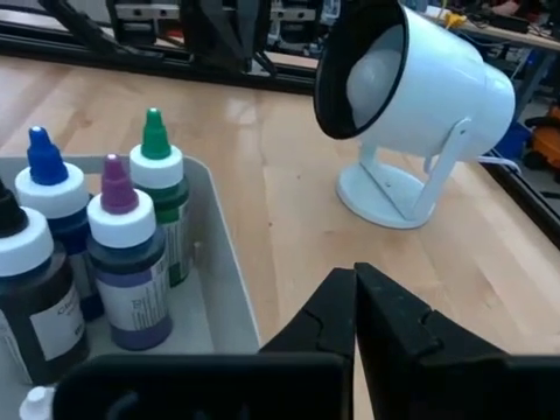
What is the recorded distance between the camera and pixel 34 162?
17.8 centimetres

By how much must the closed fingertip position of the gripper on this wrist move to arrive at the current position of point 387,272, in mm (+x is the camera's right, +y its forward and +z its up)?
(69, 199, -33)

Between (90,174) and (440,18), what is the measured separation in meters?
2.205

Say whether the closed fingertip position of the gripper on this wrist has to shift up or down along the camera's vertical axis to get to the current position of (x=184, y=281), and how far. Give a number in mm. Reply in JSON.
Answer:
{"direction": "down", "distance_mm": 31}

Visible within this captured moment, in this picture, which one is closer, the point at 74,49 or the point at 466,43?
the point at 466,43

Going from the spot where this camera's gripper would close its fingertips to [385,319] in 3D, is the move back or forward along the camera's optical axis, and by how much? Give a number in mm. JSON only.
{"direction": "back", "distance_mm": 37}

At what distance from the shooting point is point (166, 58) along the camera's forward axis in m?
0.544

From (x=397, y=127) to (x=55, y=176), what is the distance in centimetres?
21.0

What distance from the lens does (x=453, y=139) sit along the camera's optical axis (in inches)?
11.23

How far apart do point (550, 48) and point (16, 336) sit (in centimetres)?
290.9

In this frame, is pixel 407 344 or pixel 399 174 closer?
pixel 407 344

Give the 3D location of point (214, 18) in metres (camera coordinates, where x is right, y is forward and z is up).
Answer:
(-0.050, 0.295, 0.147)

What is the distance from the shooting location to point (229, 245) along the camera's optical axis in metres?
0.196

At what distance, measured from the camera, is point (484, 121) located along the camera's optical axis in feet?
0.958

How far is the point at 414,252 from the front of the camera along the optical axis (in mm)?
331

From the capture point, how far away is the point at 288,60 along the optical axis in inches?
25.28

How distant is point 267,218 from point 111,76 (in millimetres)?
332

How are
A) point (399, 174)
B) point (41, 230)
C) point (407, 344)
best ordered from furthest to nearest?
point (399, 174), point (41, 230), point (407, 344)

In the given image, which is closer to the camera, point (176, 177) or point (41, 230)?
point (41, 230)

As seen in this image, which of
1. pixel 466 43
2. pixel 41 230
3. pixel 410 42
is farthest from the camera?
pixel 466 43

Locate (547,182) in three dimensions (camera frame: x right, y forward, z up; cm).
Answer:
(180.4, 235.6, 18.5)

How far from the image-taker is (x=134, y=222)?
176 mm

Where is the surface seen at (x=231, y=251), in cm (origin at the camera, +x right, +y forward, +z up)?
(-2.4, 19.4, -2.1)

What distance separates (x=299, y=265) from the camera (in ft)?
0.988

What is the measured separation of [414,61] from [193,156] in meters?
0.243

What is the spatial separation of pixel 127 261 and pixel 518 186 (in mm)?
441

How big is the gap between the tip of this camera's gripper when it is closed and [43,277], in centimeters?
13.7
